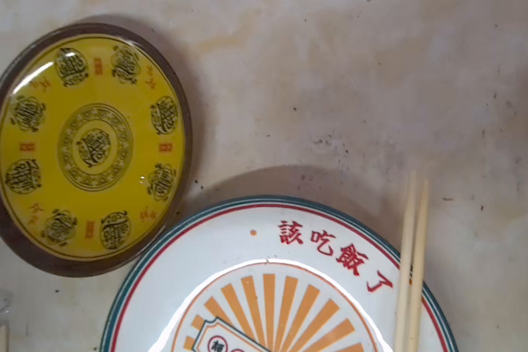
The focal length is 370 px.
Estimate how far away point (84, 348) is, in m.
0.25
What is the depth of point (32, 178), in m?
0.26
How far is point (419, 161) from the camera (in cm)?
22.0
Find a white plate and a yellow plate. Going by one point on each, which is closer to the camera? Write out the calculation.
White plate: pixel (250, 321), depth: about 22.6 cm
Yellow plate: pixel (83, 155), depth: about 25.5 cm
Depths: 22.6 < 25.5
Closer to the camera: white plate
